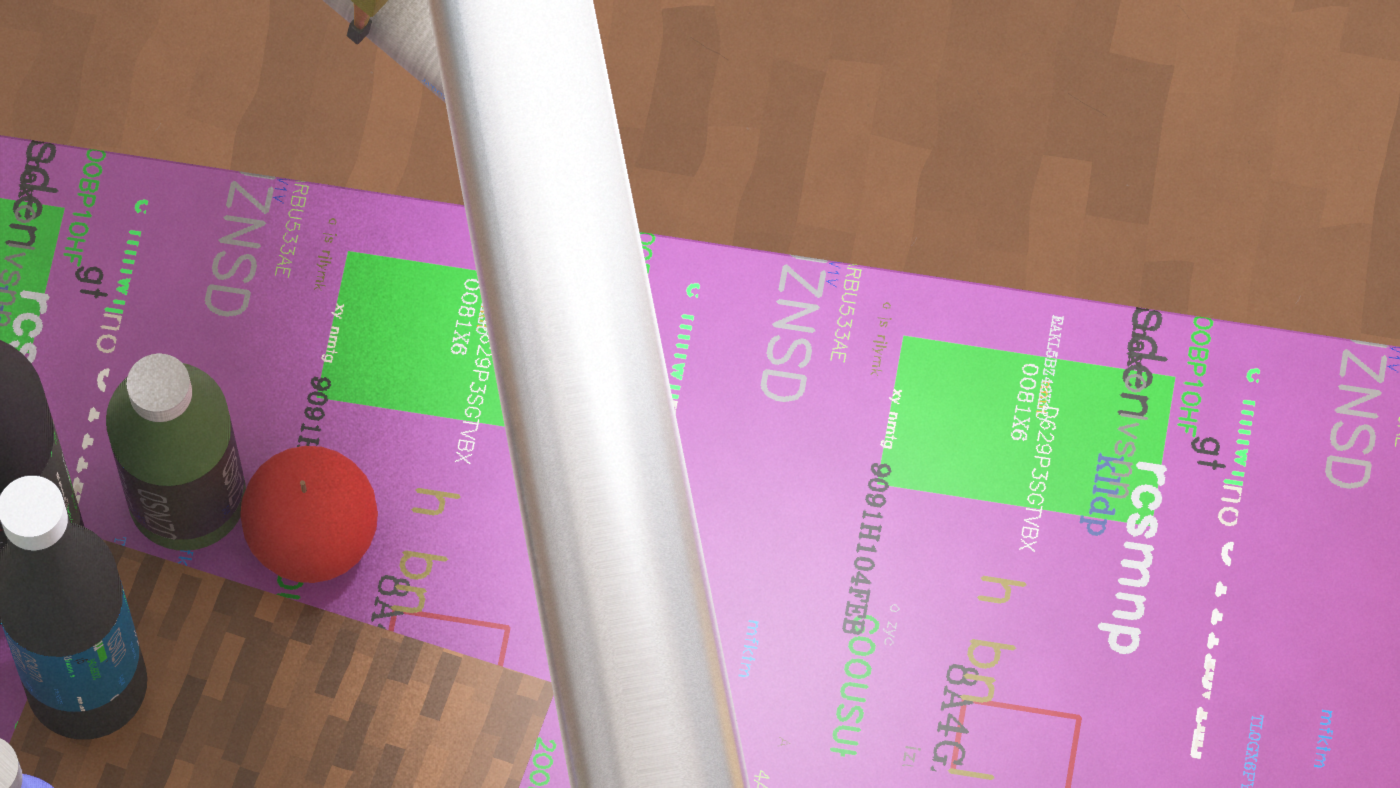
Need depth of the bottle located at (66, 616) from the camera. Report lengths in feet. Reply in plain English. That's 9.7 ft.
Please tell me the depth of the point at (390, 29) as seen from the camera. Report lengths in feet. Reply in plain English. Maybe 10.2 ft.
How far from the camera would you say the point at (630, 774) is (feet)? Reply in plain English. Roughly 8.4 ft.
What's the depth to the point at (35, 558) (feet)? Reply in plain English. The camera is 9.6 ft from the point at (35, 558).
